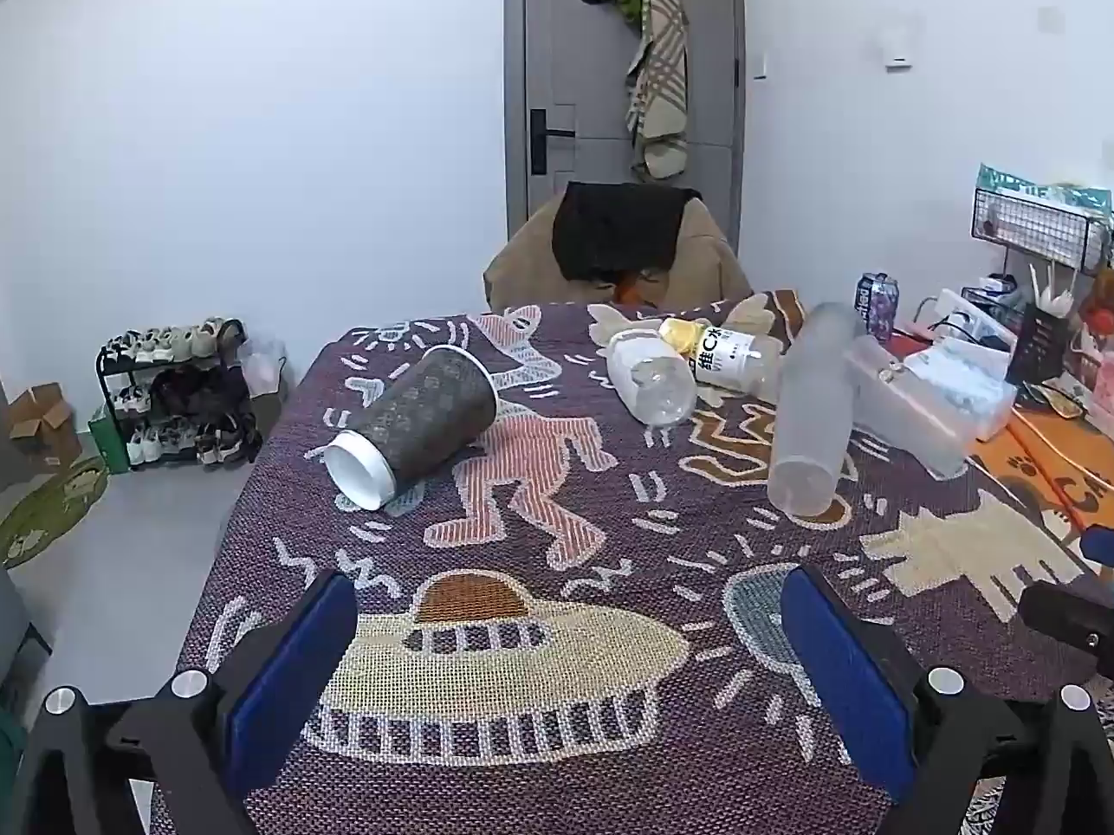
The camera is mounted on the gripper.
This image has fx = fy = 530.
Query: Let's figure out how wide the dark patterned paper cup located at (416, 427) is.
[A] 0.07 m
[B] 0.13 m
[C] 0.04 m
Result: A
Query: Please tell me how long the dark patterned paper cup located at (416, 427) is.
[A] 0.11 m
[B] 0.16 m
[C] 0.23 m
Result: B
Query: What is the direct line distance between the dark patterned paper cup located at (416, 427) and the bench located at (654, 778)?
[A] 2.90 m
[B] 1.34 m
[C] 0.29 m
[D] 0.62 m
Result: C
